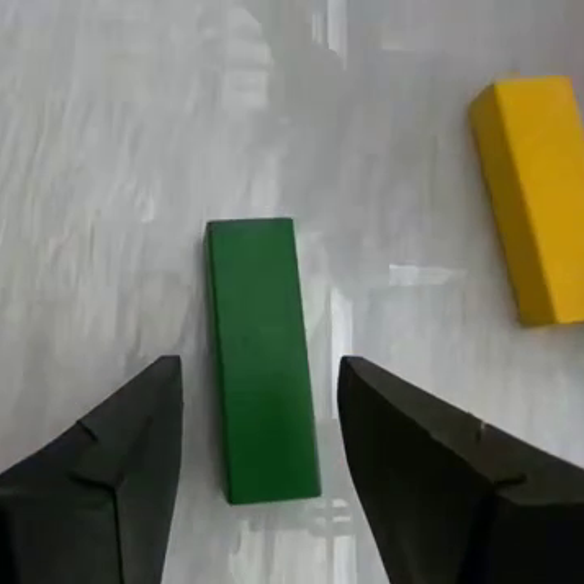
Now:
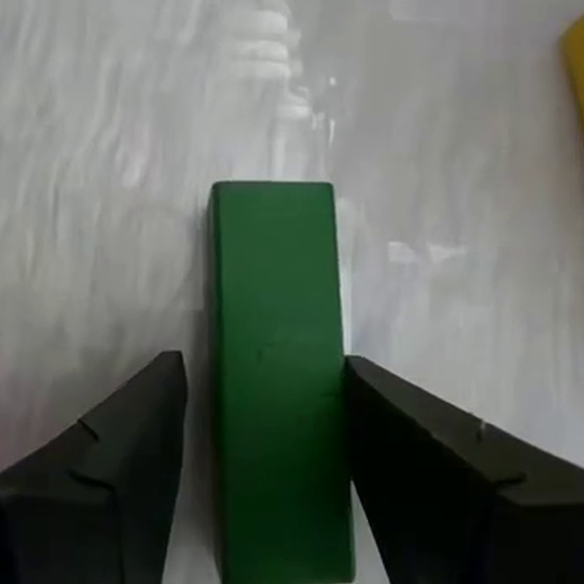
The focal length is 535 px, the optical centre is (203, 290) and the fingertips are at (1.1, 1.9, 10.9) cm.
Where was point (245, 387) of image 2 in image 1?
[238, 364]
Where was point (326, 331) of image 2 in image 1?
[288, 325]
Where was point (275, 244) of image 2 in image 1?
[250, 263]
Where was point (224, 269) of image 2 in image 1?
[218, 286]
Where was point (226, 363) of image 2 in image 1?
[223, 349]
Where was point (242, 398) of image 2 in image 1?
[236, 371]
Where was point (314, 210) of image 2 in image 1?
[281, 239]
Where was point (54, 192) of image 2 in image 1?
[91, 227]
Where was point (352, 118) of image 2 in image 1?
[310, 168]
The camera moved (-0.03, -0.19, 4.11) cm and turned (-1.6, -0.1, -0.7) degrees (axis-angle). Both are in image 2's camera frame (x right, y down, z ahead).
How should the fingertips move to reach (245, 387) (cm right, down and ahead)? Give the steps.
Match in image 1: (238, 364)
Lens distortion: small
With the camera's turn undone = (238, 364) rotated by (1.6, 0.1, 0.7) degrees = (238, 349)
Shift in y = 349 - 387 = -38 px
Pixels from centre = 349 - 290 = 59 px
Depth = (focal length * move down - pixels from centre * move ahead) / shift = (535 * (-0.19) - 59 * 4.11) / (-38) = (-101.65 - 242.49) / (-38) = -344.14 / (-38) = 9.1 cm
Right of the camera = (x - centre x) * depth / focal length = (245 - 203) * 9.1 / 535 = 0.7 cm
Down from the camera = (y - centre y) * depth / focal length = (387 - 290) * 9.1 / 535 = 1.6 cm
From the fingertips = (right, down, depth) - fingertips = (0.7, 1.6, 9.1) - (1.1, 1.9, 10.9) = (-0.4, -0.3, -1.8) cm
If I closed now, would that point be between the fingertips? yes
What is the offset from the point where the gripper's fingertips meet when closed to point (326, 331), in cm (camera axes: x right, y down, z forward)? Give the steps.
Match in image 1: (288, 325)
Lens distortion: small
With the camera's turn undone = (288, 325) rotated by (1.6, 0.1, 0.7) degrees = (288, 311)
Shift in x = 288 - 326 = -38 px
Pixels from centre = 288 - 203 = 85 px
Depth = (focal length * move right - pixels from centre * move ahead) / shift = (535 * (-0.03) - 85 * 4.11) / (-38) = (-16.05 - 349.35) / (-38) = -365.4 / (-38) = 9.6 cm
Right of the camera = (x - centre x) * depth / focal length = (326 - 203) * 9.6 / 535 = 2.2 cm
Down from the camera = (y - centre y) * depth / focal length = (331 - 290) * 9.6 / 535 = 0.7 cm
From the fingertips = (right, down, depth) - fingertips = (2.2, 0.7, 9.6) - (1.1, 1.9, 10.9) = (1.1, -1.2, -1.3) cm
If I closed now, would that point be between the fingertips? maybe
